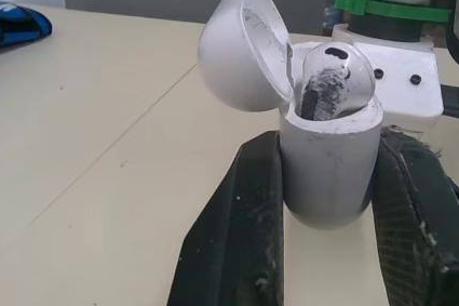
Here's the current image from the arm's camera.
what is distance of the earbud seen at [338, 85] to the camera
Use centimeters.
8 cm, roughly.

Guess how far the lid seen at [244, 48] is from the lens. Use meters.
0.07 m, roughly.

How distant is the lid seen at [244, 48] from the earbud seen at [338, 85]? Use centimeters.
~2 cm

